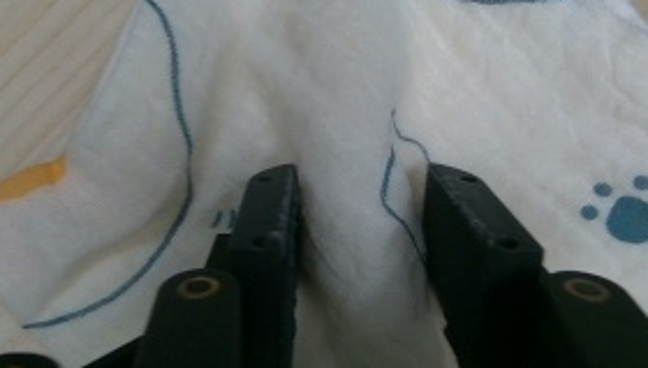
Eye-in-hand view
the depth at the cloth at pixel (348, 47)? A rough figure will do. Answer: Approximately 4 inches
From where this photo was taken, how far away is the spot at (577, 197)? A rough figure will do. Answer: Approximately 4 inches
Is the spot at (484, 359) nearer the camera than the spot at (264, 172) is? True or false? Answer: True
Which of the spot at (292, 302) and the spot at (609, 339) is at the greater distance from the camera? Answer: The spot at (292, 302)
What distance separates the spot at (519, 98) from the camera? A rough figure will do. Answer: Approximately 4 inches
how far is it the spot at (577, 197) to the cloth at pixel (348, 47)
A rough figure will do. Answer: Approximately 2 inches
